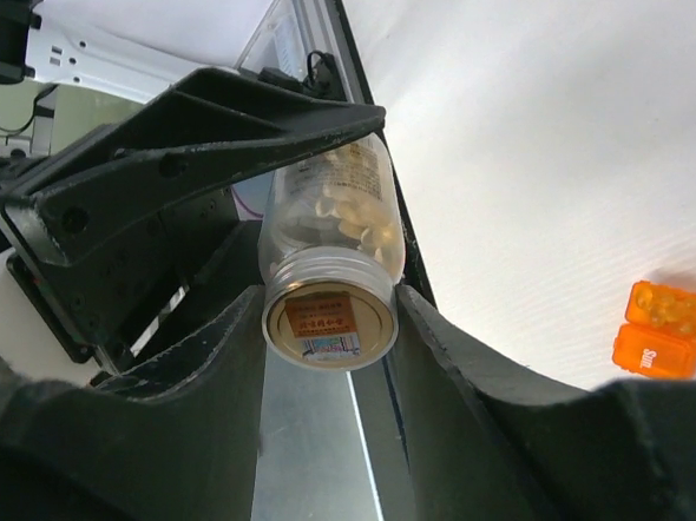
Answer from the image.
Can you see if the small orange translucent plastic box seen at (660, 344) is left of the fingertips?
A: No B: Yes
A
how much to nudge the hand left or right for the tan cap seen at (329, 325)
0.001 m left.
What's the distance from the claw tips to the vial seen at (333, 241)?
0.019 m.
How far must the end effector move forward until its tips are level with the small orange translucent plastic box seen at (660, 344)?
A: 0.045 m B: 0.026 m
A
